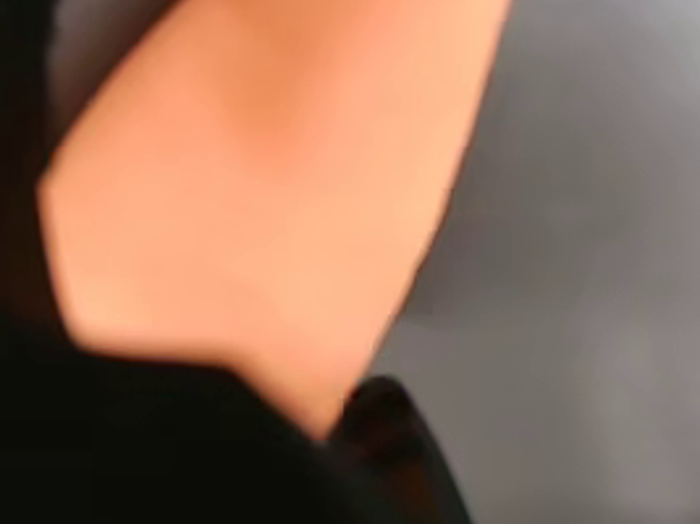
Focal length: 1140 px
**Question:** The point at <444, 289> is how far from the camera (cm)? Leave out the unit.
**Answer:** 15.5

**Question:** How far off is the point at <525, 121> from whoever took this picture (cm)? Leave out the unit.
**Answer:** 13.3

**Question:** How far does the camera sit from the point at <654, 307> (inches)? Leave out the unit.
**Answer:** 6.5

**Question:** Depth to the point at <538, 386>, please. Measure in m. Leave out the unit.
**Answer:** 0.177

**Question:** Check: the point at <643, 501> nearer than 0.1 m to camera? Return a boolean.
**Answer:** False

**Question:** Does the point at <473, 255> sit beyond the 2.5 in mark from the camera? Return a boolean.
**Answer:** True

